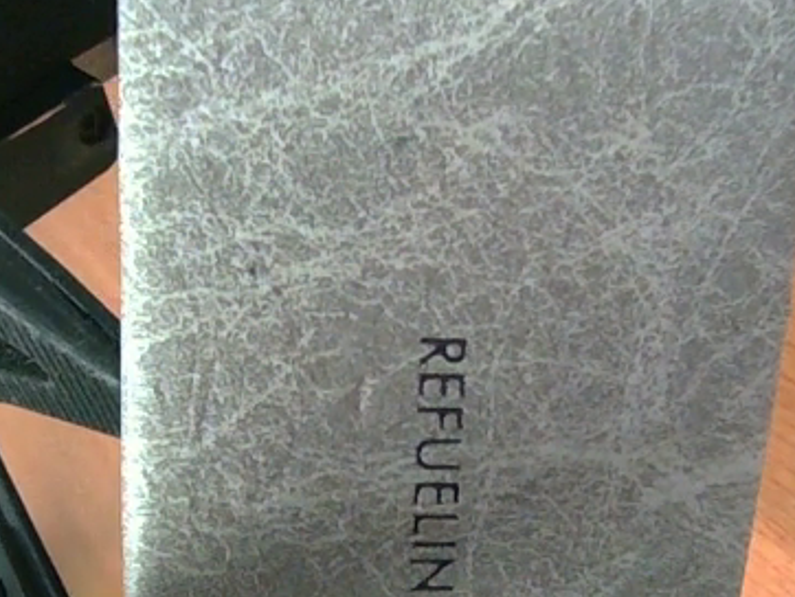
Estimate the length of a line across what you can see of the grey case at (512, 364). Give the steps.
True span ≈ 6.3 cm
Edge pixels: (126, 364), (776, 364)
Span in pixels = 776 - 126 = 650 px
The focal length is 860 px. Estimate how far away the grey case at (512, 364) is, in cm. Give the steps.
Distance from the camera = focal length * true span / span in pixels = 860 * 6.3 / 650 = 8.3 cm
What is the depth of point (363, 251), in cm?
8.0
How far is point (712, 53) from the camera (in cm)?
7.8
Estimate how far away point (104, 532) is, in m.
0.440
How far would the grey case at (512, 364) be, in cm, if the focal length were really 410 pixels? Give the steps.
Distance from the camera = focal length * true span / span in pixels = 410 * 6.3 / 650 = 4.0 cm
